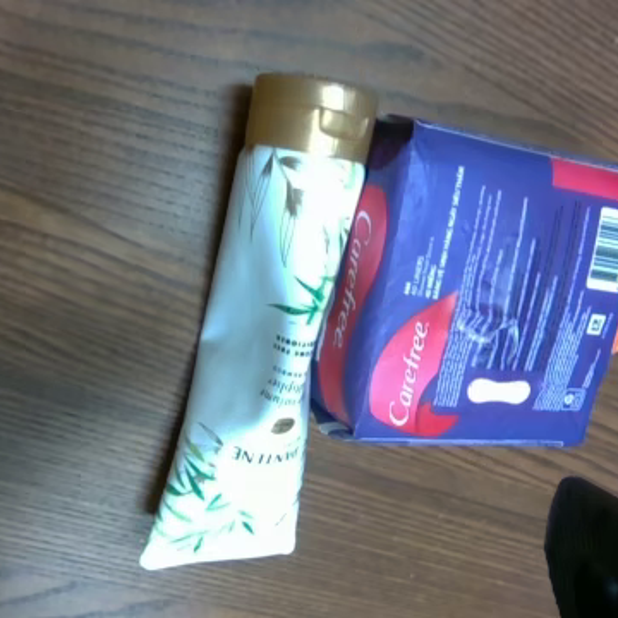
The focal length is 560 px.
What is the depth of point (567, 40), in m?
0.260
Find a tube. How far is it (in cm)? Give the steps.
Position in the image: (229, 512)
Endpoints: (215, 560), (330, 81)
Size in the image = sqrt((330 - 215)**2 + (560 - 81)**2) = 493 px
True size ~ 20.3 cm
Distance from the camera = focal length * true size / size in the image = 560 * 20.3 / 493 = 23.1 cm
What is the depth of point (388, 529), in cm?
29.5
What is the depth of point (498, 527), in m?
0.313
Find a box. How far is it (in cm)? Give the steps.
Position in the image: (464, 351)
Endpoints: (443, 443), (512, 144)
Size in the image = sqrt((512 - 443)**2 + (443 - 144)**2) = 307 px
True size ~ 11.8 cm
Distance from the camera = focal length * true size / size in the image = 560 * 11.8 / 307 = 21.5 cm
